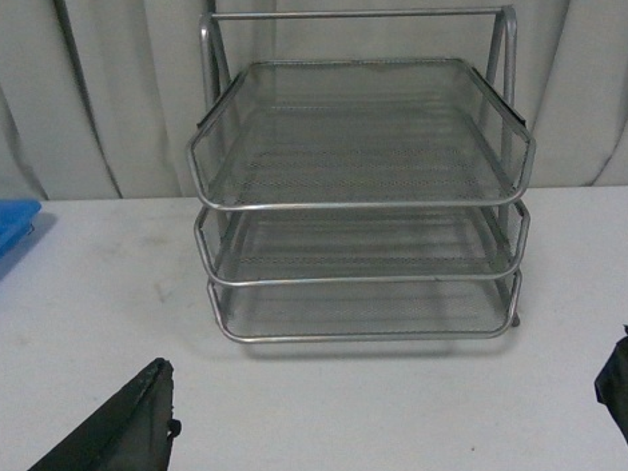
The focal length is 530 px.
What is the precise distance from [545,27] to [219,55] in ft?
1.249

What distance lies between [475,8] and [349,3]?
0.463 ft

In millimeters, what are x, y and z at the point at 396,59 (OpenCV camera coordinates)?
(100, -215, 648)

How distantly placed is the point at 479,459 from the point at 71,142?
0.618 meters

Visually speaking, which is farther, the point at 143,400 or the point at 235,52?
the point at 235,52

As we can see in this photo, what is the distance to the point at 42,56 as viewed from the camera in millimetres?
641

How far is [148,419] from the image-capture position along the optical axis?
0.287 ft

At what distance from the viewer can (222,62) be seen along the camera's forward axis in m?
0.620

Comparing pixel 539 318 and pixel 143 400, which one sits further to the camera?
pixel 539 318

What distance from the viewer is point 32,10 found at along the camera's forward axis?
612 millimetres

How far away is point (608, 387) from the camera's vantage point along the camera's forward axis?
0.100m

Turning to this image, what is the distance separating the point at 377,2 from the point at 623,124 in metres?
0.354

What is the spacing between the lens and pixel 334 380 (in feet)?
1.510

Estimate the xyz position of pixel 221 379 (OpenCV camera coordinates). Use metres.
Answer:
(-0.082, 0.127, 0.468)

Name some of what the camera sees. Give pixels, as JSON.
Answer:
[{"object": "rack", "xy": [364, 194]}]

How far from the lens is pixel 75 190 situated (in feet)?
2.464

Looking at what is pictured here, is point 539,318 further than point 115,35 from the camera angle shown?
No

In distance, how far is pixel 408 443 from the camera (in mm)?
399
